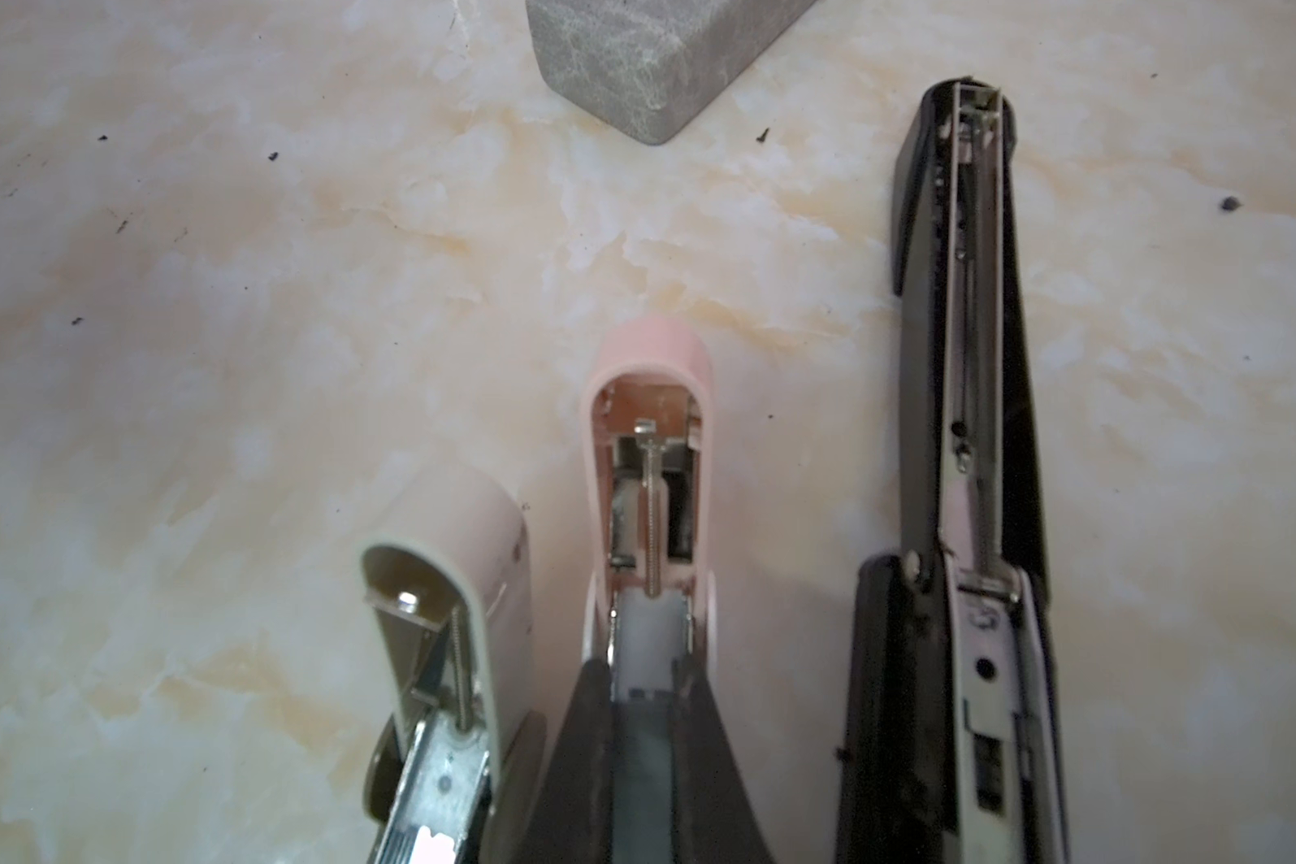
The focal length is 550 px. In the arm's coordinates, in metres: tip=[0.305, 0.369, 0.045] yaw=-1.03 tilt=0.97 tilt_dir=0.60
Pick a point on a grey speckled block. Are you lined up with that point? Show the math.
Grey speckled block: pixel (660, 8)
Going straight down, the gripper lands at: (645, 691)
Error right in the image ≈ 0.010 m
Error up in the image ≈ 0.188 m
Image right, in the arm's axes = (cos(yaw), sin(yaw)) = (cos(-1.03), sin(-1.03)) = (0.515, -0.857)
Image up, in the arm's axes = (-sin(yaw), cos(yaw)) = (0.857, 0.515)
Move = error right · image right + error up · image up = 0.010 · (0.515, -0.857) + 0.188 · (0.857, 0.515) = (0.166, 0.088) m
New position = tip + move = (0.305, 0.369) + (0.166, 0.088) = (0.471, 0.457) m
Distance to move = √(0.166² + 0.088²) = 0.188 m
Lined up (within 0.02 m)? 0.188 ≥ 0.02, so no
